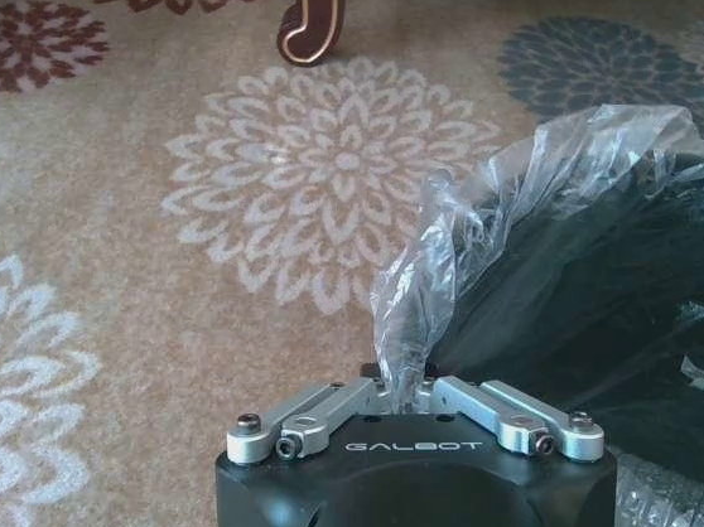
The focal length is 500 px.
I need the actual distance from pixel column 111, row 266 to pixel column 323, row 285, not the on-screen one.
22.4 cm
Could you check which is nearer to the camera, pixel column 13, row 1 or pixel column 323, row 285?
pixel column 323, row 285
At what distance from the camera does pixel column 351, row 332 appear?
51.0 cm
Is pixel column 111, row 266 nearer the camera than pixel column 168, row 34, or is it the reverse?
pixel column 111, row 266
What is the depth value of pixel column 346, row 323?
51.5 cm
In the actual world, pixel column 168, row 34 is how far from pixel column 13, row 1?
24.4 cm
How far do you reckon pixel column 294, row 320 is from pixel column 351, row 332?
5.9 cm
